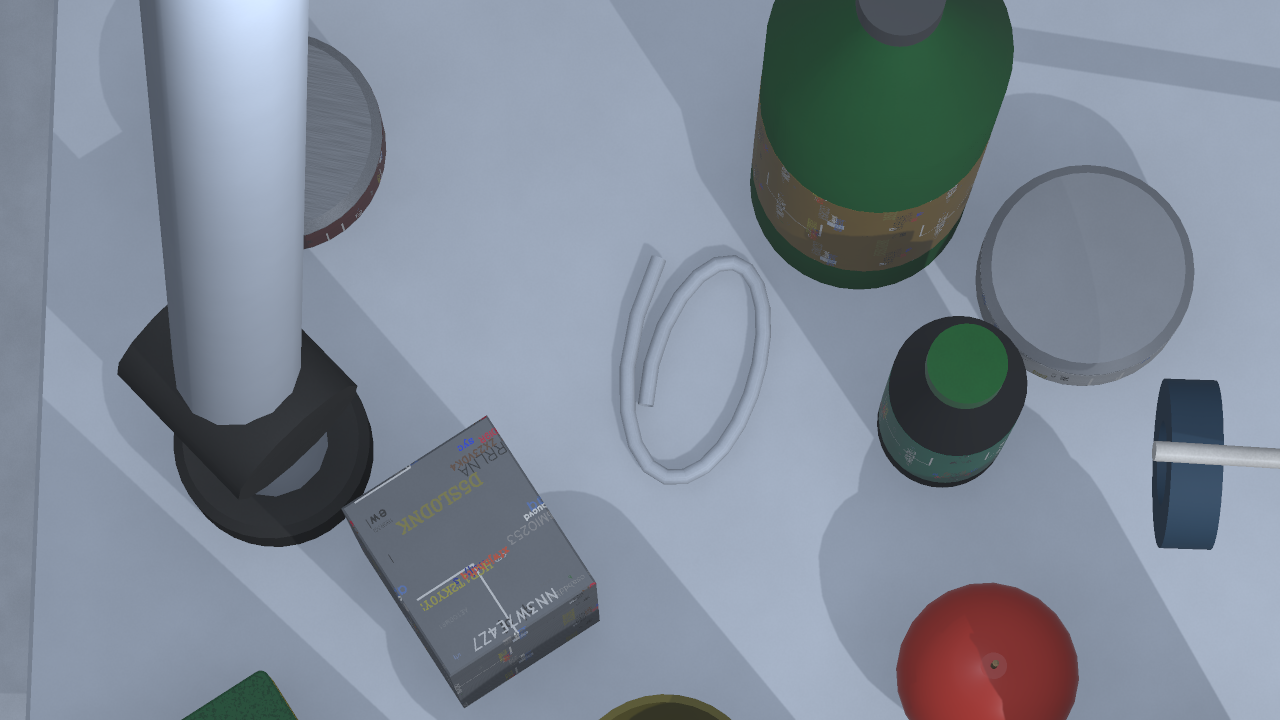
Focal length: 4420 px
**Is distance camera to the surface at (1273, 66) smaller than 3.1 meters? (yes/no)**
Yes.

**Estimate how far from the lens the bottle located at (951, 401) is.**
1.63 meters.

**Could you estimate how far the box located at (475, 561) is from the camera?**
1.64 meters.

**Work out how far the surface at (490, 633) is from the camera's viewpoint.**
1.63 meters.

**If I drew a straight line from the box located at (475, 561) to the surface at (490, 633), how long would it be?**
0.03 meters.

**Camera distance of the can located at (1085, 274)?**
1.75 meters.

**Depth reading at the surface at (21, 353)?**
2.71 meters.

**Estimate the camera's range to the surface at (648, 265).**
1.78 meters.

